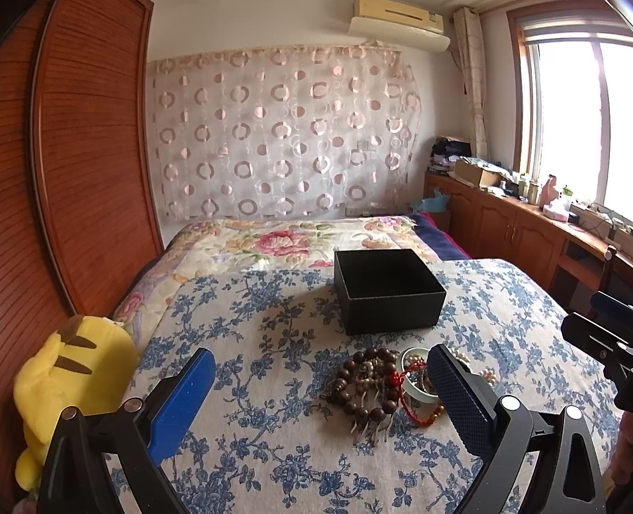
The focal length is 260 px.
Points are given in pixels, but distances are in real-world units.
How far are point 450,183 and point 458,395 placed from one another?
7.198 feet

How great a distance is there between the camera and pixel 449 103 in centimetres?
196.5

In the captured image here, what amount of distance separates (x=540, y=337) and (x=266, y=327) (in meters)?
0.412

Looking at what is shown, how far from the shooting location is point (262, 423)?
211 millimetres

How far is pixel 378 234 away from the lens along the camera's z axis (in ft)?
4.570

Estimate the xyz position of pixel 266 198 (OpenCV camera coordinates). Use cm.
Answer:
(-42.7, -49.8, 218.4)

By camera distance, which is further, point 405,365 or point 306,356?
point 306,356

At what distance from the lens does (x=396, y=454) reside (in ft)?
0.581

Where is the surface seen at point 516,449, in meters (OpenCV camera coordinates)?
(0.050, 0.047, 0.037)

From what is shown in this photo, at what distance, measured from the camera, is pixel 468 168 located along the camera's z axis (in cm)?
166.6

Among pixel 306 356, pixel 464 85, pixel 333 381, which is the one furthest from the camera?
pixel 464 85

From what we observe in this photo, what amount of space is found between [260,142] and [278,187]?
16.40 inches

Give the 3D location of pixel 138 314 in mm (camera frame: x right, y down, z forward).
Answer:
(-550, 166, 664)

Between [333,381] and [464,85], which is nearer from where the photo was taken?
[333,381]

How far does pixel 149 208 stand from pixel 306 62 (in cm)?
163.5

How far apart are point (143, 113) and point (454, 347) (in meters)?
1.497

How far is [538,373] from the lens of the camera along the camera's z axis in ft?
0.735

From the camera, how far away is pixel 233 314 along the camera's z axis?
1.194 feet

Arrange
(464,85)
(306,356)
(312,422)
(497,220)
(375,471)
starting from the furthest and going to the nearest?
(464,85), (497,220), (306,356), (312,422), (375,471)

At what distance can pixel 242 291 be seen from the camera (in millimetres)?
416

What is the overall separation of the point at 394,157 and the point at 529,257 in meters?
1.405

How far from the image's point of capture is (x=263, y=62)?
1.677 meters
